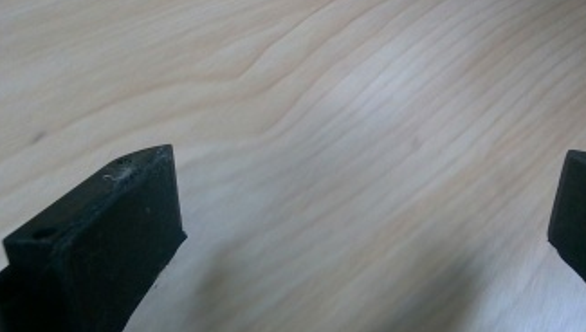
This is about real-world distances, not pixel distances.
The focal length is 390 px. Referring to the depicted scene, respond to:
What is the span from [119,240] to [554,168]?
0.130 m

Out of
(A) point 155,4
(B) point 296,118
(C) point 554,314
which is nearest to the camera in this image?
(C) point 554,314

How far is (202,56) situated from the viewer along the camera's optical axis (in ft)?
0.482

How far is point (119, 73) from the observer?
0.144 m

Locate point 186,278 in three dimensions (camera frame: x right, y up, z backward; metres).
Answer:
(-0.029, -0.031, -0.113)

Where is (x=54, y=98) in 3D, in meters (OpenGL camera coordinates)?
(-0.081, 0.023, -0.140)

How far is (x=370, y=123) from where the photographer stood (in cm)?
13.3

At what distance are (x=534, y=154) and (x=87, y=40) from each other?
0.547 feet

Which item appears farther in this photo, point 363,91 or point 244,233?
point 363,91

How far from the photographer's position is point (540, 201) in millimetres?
119

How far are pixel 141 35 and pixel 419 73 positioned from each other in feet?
0.348

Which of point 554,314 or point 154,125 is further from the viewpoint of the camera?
point 154,125

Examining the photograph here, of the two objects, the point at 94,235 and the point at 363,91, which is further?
the point at 363,91

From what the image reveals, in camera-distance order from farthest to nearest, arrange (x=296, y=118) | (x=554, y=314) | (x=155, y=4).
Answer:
1. (x=155, y=4)
2. (x=296, y=118)
3. (x=554, y=314)

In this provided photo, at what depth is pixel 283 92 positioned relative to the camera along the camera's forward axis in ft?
0.456

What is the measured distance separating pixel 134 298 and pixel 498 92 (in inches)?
5.20

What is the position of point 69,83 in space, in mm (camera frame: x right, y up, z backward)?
(-78, 29, -143)

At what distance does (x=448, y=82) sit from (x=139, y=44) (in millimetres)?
116

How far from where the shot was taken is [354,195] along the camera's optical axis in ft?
0.400

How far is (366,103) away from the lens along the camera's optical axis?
0.447 ft

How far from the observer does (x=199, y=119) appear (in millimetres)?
135

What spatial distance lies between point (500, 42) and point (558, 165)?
55 millimetres

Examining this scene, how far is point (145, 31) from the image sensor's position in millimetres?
153
